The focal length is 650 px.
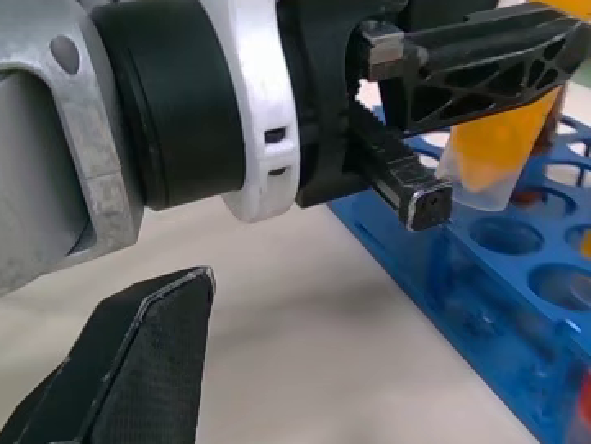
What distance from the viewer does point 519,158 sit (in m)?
0.222

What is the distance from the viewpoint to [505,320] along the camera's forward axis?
0.715 ft

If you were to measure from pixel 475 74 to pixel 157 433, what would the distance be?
116 mm

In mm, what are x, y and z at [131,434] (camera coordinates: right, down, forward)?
(-18, 23, 70)

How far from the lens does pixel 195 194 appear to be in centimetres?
15.1

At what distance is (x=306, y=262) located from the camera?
0.294 meters

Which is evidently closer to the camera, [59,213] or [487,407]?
[59,213]

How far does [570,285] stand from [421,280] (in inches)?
2.53

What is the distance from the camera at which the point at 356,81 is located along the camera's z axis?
6.14 inches

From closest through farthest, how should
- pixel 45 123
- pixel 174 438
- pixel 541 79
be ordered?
pixel 174 438
pixel 45 123
pixel 541 79

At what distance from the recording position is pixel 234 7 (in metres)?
0.133

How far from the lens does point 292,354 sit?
237 millimetres

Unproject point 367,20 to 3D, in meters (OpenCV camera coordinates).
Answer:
(0.017, -0.046, 0.151)

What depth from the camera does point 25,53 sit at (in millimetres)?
117

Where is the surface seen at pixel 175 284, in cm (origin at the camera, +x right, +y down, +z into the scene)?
(-1.7, 0.9, 9.2)

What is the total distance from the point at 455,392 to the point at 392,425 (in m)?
0.031

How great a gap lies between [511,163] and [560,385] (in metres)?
0.078

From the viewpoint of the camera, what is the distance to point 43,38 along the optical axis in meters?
0.120

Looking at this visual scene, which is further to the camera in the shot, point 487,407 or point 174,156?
point 487,407

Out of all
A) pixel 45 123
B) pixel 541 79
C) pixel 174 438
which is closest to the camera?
pixel 174 438

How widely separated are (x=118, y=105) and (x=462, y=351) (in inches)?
6.19

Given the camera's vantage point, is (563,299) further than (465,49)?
Yes

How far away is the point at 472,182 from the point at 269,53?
115 millimetres
